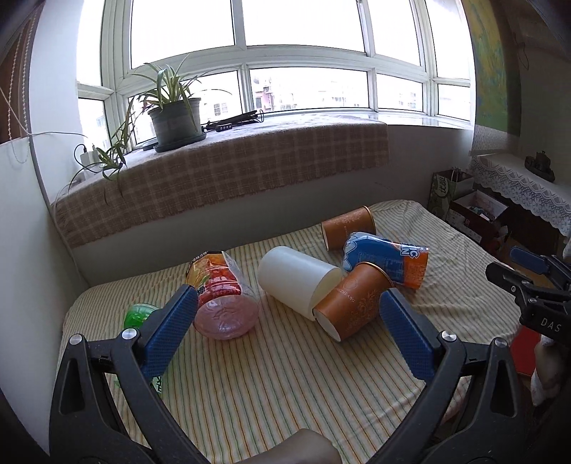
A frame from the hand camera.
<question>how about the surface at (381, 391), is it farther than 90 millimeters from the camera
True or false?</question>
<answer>true</answer>
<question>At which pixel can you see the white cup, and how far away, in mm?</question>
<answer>(296, 282), 246 millimeters</answer>
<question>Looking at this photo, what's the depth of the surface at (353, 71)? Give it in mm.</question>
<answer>1171 millimeters</answer>
